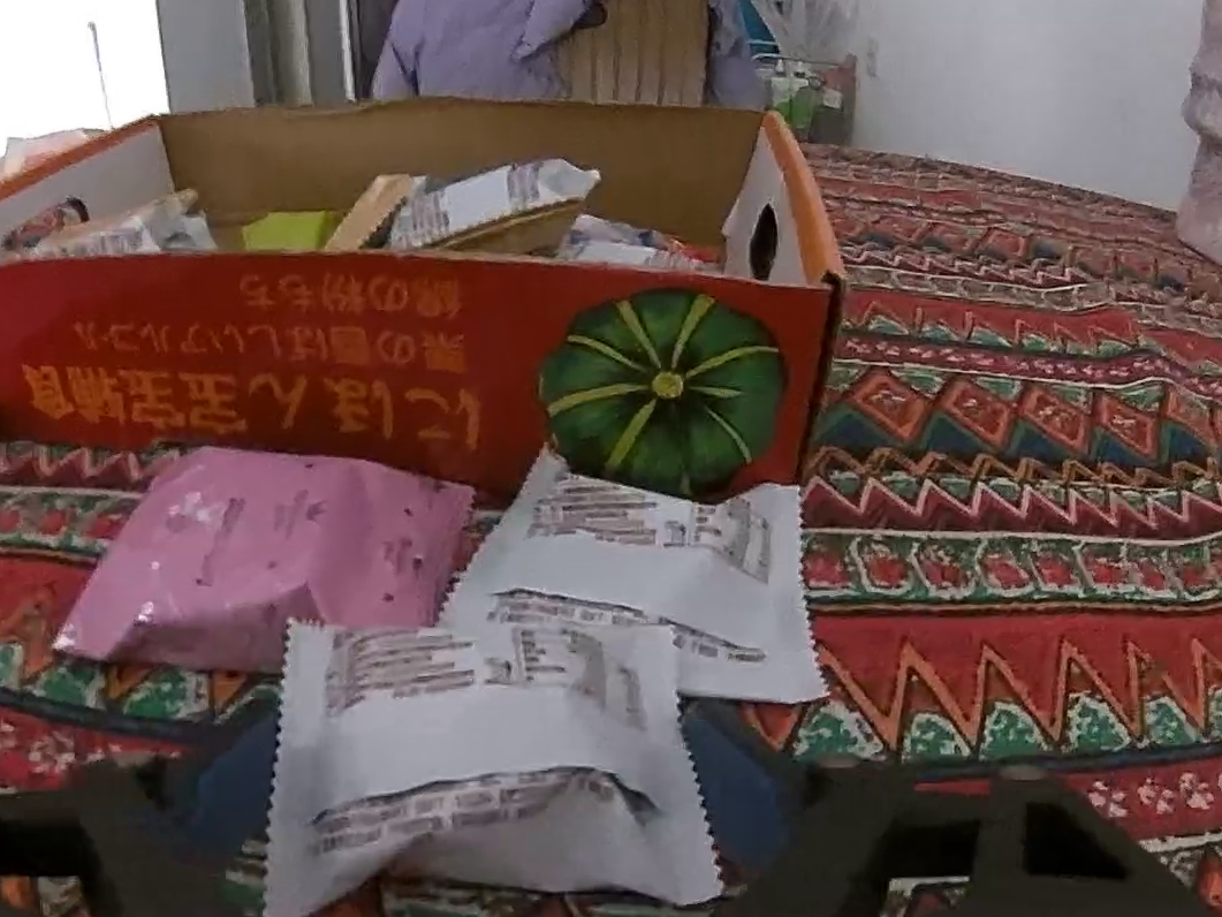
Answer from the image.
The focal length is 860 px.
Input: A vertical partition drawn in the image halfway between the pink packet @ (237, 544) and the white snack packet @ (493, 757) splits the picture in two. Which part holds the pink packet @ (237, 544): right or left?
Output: left
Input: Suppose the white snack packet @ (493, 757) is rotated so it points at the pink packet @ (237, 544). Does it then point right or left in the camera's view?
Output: left
